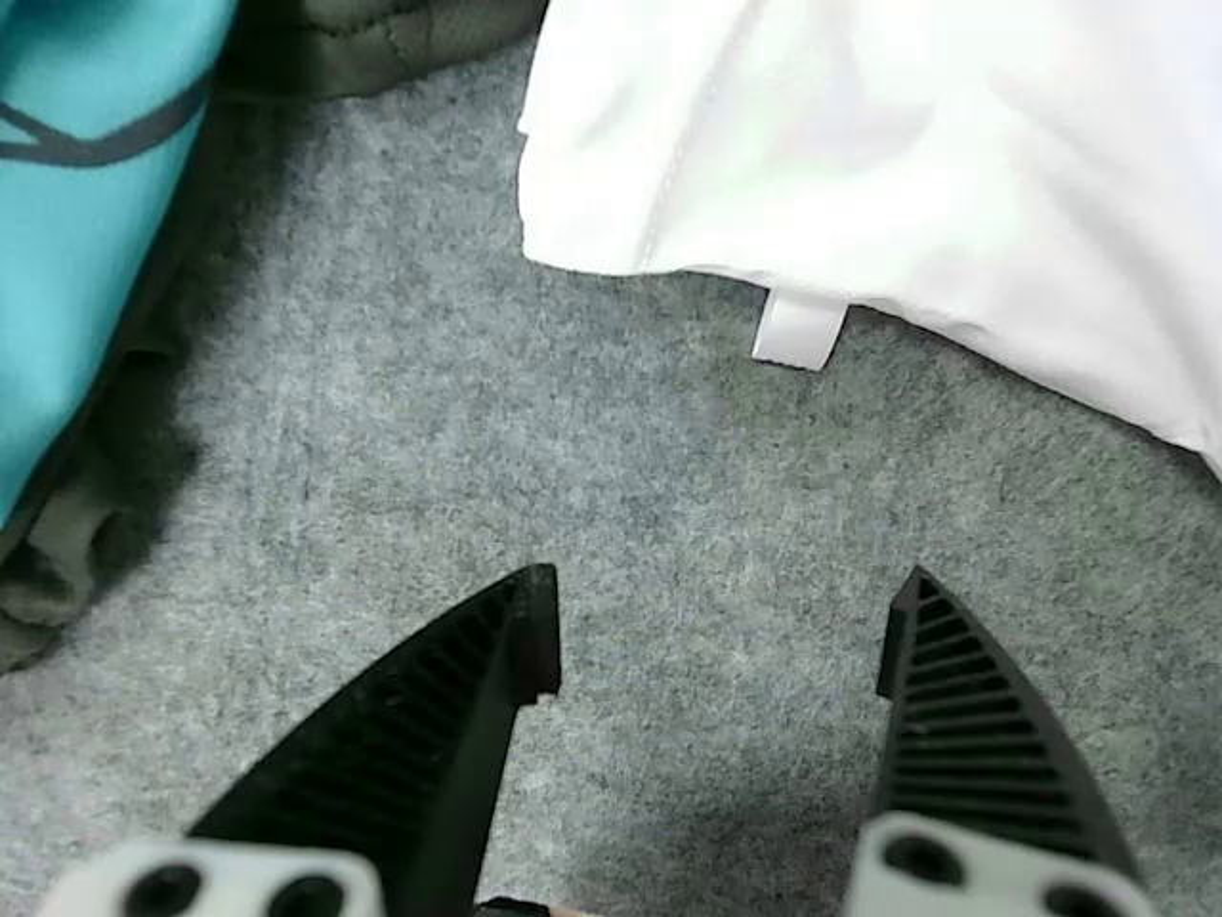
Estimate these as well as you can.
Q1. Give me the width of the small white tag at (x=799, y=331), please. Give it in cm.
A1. 1.5 centimeters

